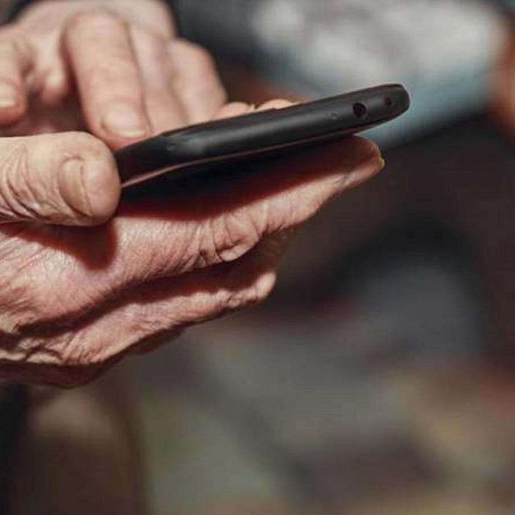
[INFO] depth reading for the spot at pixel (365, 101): 43.2 centimeters.
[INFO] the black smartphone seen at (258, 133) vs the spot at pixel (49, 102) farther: The spot at pixel (49, 102).
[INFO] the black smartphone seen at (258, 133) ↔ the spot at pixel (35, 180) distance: 5.8 centimeters.
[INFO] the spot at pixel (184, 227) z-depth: 46.0 centimeters.
